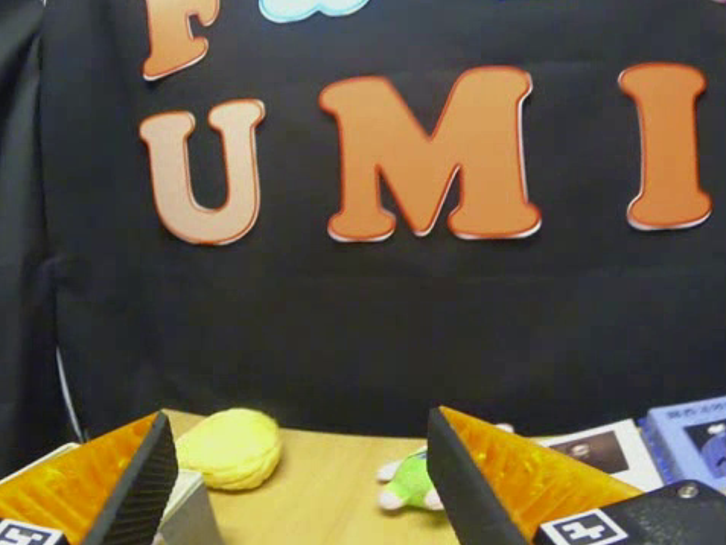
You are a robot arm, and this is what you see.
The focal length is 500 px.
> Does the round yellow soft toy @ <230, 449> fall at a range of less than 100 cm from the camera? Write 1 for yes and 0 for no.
1
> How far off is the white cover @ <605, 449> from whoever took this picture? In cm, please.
61.8
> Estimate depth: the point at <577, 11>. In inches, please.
25.9
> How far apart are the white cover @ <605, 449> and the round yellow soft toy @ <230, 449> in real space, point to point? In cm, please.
52.6
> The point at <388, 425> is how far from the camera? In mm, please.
919
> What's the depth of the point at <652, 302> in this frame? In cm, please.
74.4
